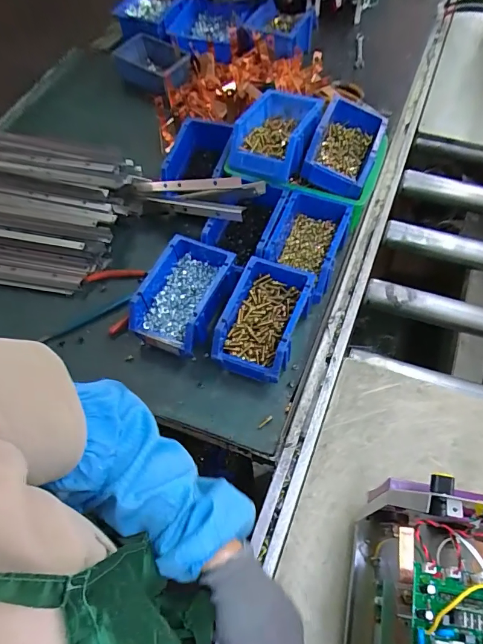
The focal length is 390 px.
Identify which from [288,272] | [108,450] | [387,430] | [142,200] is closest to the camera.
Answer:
[108,450]

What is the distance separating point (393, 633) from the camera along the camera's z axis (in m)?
0.308

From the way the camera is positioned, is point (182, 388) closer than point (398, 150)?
Yes

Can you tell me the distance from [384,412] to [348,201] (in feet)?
1.095

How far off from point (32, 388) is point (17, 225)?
539mm

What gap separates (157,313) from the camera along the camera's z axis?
59.2 cm

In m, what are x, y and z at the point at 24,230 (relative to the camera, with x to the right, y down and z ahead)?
(-0.350, -0.134, 0.709)

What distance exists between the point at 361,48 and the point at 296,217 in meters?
0.638

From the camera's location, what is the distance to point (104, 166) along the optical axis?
73.6cm

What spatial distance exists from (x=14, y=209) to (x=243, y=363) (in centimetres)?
48.2

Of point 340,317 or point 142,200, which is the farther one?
point 142,200

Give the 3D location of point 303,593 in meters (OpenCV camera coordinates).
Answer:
(0.076, 0.335, 0.414)

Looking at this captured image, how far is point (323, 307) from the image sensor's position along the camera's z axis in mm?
624

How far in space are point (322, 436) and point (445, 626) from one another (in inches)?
11.45

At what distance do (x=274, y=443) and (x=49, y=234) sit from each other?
0.503 metres

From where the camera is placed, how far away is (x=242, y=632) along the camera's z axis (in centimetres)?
27.2

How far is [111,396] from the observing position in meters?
0.332

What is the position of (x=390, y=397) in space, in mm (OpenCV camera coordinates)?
(221, 117, 543)

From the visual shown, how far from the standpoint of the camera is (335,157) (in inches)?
27.65

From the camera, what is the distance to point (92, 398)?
0.330 metres

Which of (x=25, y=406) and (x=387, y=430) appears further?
(x=387, y=430)

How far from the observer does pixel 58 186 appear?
2.431 feet

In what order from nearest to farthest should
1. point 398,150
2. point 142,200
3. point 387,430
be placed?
point 387,430
point 142,200
point 398,150
